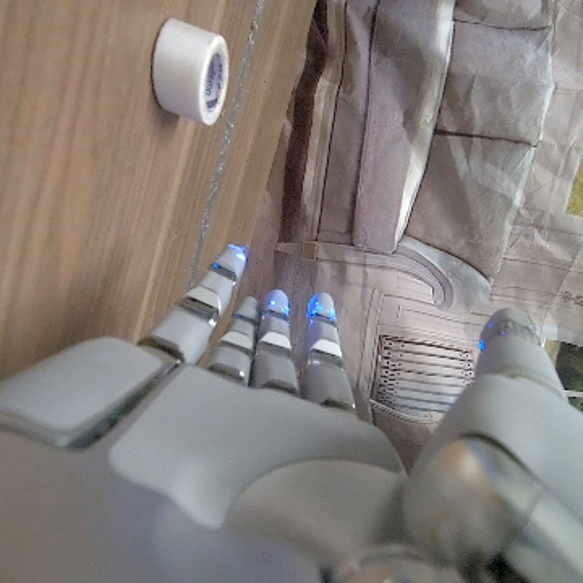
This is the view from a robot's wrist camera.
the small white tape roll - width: 39 mm
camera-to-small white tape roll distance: 179 mm
